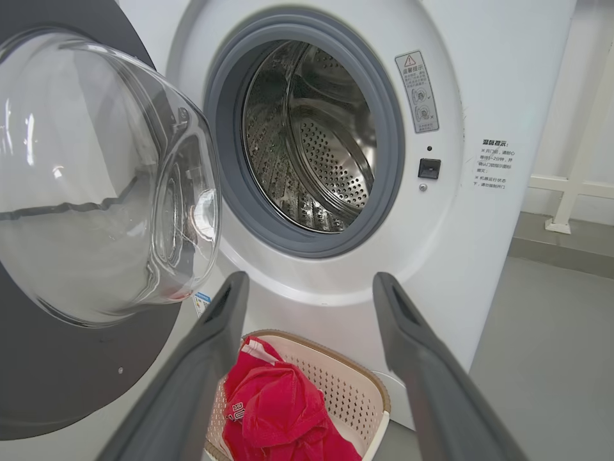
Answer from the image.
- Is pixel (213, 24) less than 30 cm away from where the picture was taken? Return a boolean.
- False
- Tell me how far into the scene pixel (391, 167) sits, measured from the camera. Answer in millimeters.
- 375 mm.
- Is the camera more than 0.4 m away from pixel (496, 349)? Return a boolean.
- True
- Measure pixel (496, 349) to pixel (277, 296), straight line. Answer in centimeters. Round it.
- Straight line: 52 cm.
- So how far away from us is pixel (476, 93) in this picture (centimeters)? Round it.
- The camera is 29 cm from pixel (476, 93).
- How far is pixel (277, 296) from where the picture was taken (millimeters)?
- Roughly 556 mm.
